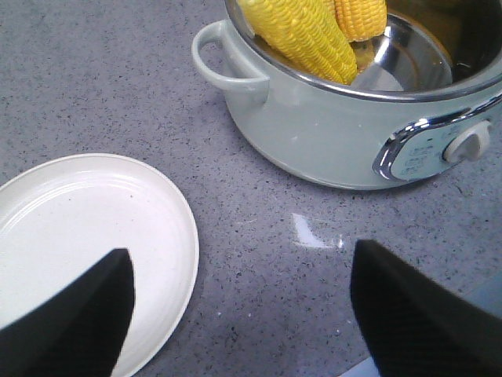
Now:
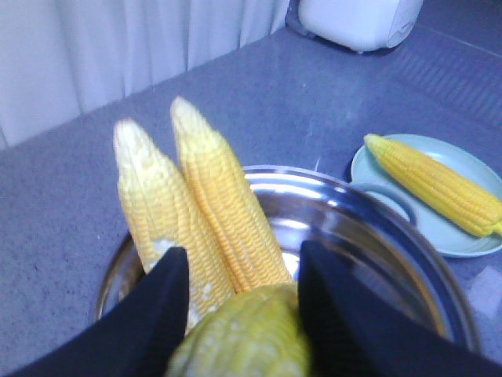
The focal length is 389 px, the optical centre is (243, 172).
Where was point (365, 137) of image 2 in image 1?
out of view
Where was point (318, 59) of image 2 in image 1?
out of view
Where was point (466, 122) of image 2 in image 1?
out of view
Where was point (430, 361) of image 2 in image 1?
on the gripper
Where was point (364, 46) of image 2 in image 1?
out of view
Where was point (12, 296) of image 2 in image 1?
[165, 21]
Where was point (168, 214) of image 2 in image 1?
out of view
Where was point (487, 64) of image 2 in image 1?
out of view
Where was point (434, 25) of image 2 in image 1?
out of view
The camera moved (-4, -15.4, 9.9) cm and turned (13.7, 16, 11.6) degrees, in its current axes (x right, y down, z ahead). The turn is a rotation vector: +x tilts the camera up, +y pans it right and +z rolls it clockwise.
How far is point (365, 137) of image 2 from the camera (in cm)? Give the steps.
In image 1: out of view, so can't triangulate
Depth ≈ 52.4 cm
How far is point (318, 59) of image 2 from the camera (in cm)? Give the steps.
In image 1: out of view, so can't triangulate
Depth ≈ 75.9 cm
